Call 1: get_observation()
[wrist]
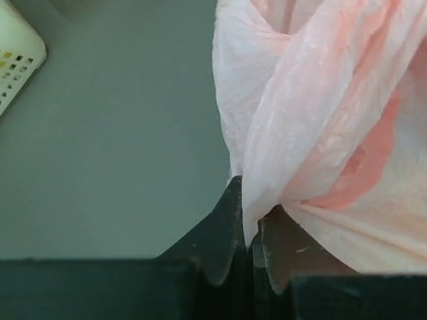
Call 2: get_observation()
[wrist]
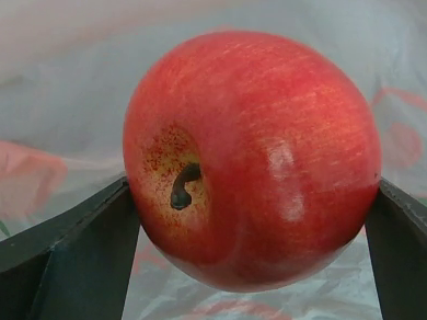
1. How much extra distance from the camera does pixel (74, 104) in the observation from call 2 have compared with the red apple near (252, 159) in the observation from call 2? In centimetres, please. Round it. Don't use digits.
Eleven centimetres.
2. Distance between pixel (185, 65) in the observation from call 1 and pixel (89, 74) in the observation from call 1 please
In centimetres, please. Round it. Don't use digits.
Eleven centimetres.
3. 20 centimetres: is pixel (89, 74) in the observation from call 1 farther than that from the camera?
Yes.
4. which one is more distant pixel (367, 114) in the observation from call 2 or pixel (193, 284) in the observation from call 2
Pixel (193, 284) in the observation from call 2.
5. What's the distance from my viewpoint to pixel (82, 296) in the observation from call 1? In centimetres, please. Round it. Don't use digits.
Three centimetres.
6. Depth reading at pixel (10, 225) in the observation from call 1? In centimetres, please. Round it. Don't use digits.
Forty-three centimetres.
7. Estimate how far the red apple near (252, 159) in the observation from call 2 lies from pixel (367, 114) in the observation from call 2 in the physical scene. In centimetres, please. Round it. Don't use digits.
Four centimetres.
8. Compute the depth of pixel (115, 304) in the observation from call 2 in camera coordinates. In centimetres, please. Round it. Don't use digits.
Thirteen centimetres.
